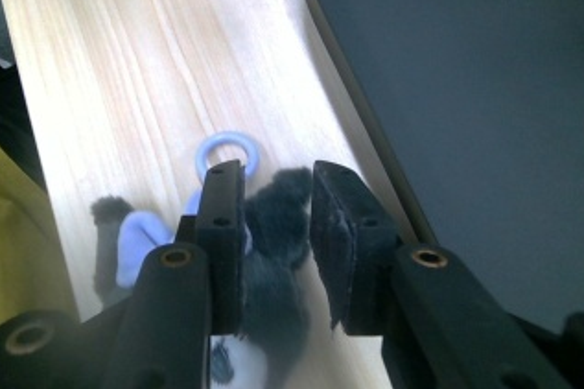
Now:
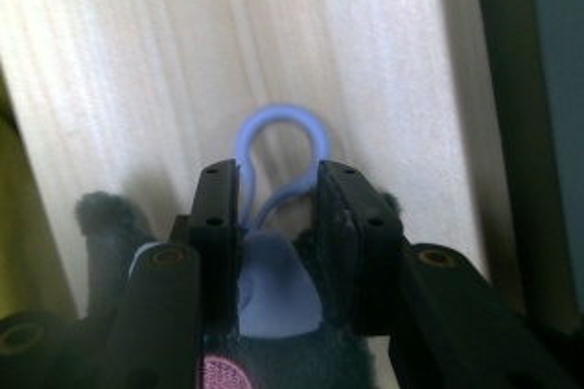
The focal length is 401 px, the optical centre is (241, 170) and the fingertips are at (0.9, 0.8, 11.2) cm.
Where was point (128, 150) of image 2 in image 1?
[120, 174]
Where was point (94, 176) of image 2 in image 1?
[96, 193]
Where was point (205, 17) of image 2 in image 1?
[171, 91]
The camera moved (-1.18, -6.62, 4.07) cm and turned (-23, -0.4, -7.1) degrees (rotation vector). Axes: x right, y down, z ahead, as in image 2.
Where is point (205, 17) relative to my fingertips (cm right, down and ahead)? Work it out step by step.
Match in image 1: (171, 91)
Lens distortion: small
With the camera's turn undone = (171, 91) rotated by (23, 0.4, 7.1) degrees = (184, -112)
Shift in y = -112 - 17 = -129 px
Pixels from centre = -112 - 170 = -282 px
Depth = (focal length * move down - pixels from centre * move ahead) / shift = (401 * (-6.62) - (-282) * 4.07) / (-129) = (-2654.62 - (-1147.74)) / (-129) = -1506.88 / (-129) = 11.7 cm
Right of the camera = (x - centre x) * depth / focal length = (205 - 241) * 11.7 / 401 = -1.1 cm
Down from the camera = (y - centre y) * depth / focal length = (17 - 170) * 11.7 / 401 = -4.5 cm
From the fingertips = (right, down, depth) - fingertips = (-1.1, -4.5, 11.7) - (0.9, 0.8, 11.2) = (-2.0, -5.3, 0.5) cm
Between the fingers? no
